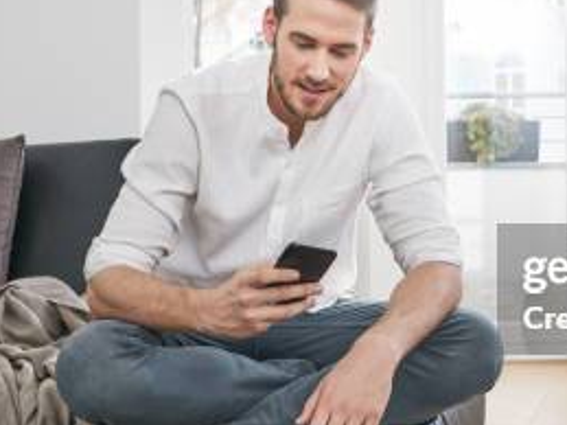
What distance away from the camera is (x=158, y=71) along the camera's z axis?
11.2ft

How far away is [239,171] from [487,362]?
529 mm

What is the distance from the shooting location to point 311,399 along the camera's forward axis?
1575 millimetres

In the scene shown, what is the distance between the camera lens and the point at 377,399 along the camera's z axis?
1.54 meters

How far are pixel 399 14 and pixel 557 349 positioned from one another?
1.42 meters

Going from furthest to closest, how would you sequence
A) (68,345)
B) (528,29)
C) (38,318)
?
(528,29) → (38,318) → (68,345)

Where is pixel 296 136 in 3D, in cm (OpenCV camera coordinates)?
(2, -14, 187)

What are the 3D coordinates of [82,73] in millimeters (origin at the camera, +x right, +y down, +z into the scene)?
(-632, -440, 3346)

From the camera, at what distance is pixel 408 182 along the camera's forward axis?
6.03 ft

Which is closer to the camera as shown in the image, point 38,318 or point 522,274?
point 38,318

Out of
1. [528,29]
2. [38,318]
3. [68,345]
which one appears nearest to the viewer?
[68,345]

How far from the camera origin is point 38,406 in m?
1.85

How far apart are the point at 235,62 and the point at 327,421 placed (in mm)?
690

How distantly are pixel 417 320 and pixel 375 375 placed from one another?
0.44 ft

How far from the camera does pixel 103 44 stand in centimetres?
333

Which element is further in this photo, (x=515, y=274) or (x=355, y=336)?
(x=515, y=274)

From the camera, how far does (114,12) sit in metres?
3.32

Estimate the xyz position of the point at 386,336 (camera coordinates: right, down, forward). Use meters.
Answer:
(0.16, 0.19, 1.60)

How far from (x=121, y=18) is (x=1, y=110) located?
0.48 meters

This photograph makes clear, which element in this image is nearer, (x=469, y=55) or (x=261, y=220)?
(x=261, y=220)

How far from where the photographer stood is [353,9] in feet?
5.73

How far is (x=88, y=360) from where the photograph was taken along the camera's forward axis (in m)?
1.63

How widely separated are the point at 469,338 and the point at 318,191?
370mm
